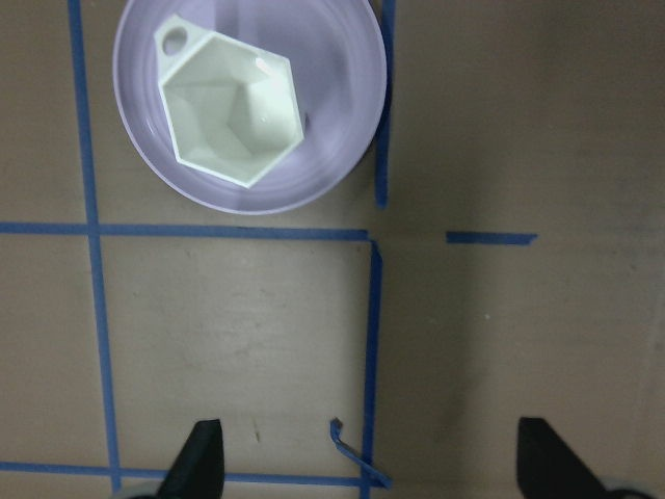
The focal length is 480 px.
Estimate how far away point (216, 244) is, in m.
0.41
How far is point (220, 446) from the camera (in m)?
0.14
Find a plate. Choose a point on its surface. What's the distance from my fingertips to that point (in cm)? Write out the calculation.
Where the fingertips would meet: pixel (372, 424), depth ~ 16.0 cm
Plate: pixel (338, 135), depth ~ 37.2 cm
Forward = object depth - fingertip depth = 37.2 - 16.0 = 21.2 cm
Right of the fingertips ~ -1.1 cm
Down from the fingertips ~ -14.6 cm
Total distance = sqrt(forward**2 + right**2 + down**2) = sqrt(21.2**2 + (-1.1)**2 + (-14.6)**2) = 25.8 cm
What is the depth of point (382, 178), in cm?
38.6
